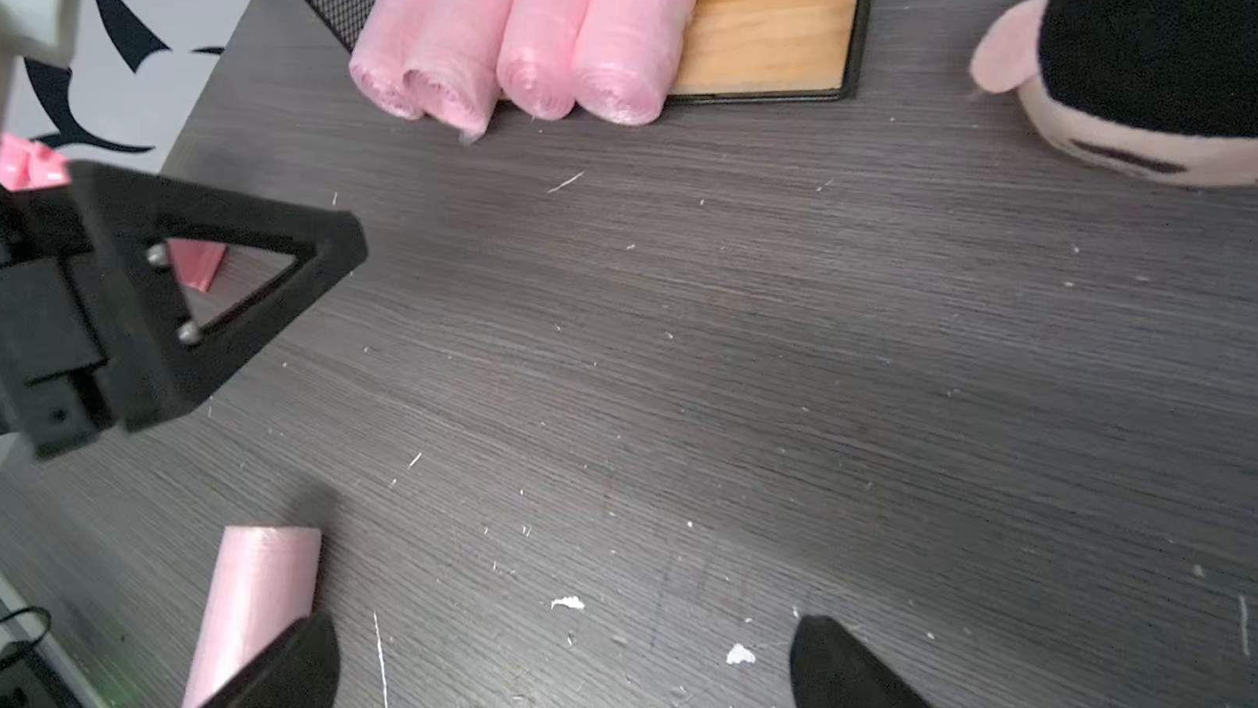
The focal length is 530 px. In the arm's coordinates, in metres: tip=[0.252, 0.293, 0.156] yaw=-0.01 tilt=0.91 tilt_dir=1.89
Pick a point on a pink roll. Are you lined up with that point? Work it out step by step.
Pink roll: pixel (629, 47)
Where the gripper would land if lowered straight down: (708, 601)
Offset right in the image ≈ -0.007 m
Offset up in the image ≈ 0.228 m
Image right, in the arm's axes = (cos(yaw), sin(yaw)) = (cos(-0.01), sin(-0.01)) = (1.000, -0.010)
Image up, in the arm's axes = (-sin(yaw), cos(yaw)) = (0.010, 1.000)
Move = offset right * image right + offset up * image up = -0.007 * (1.000, -0.010) + 0.228 * (0.010, 1.000) = (-0.005, 0.228) m
Goal = tip + move = (0.252, 0.293) + (-0.005, 0.228) = (0.247, 0.521) m
Distance to move = sqrt((-0.005)^2 + 0.228^2) = 0.228 m
Lined up (within 0.02 m)? 0.228 >= 0.02, so no
